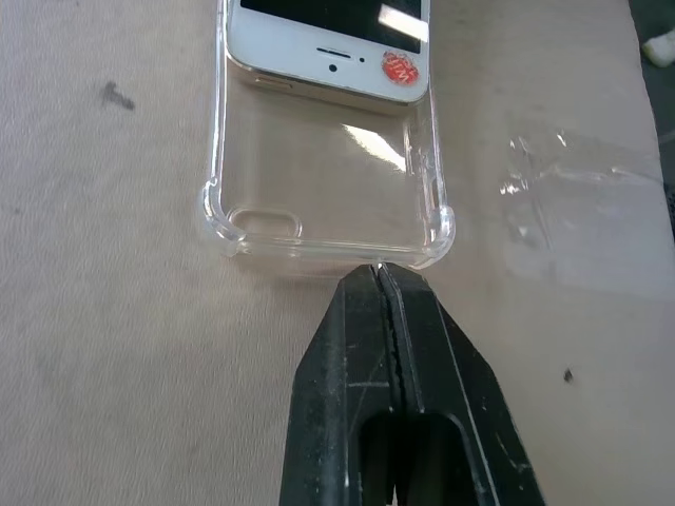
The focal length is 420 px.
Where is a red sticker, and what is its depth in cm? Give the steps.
Pixel: (400, 69)
Endpoints: (384, 55), (413, 83)
Size in the image = √((413 − 384)² + (83 − 55)²) = 40 px
Real size ≈ 1.2 cm
Depth = focal length × real size ÷ size in the image = 420 × 1.2 ÷ 40 = 12.6 cm
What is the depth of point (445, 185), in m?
0.12
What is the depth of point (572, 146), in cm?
14.3
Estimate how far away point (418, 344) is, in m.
0.07
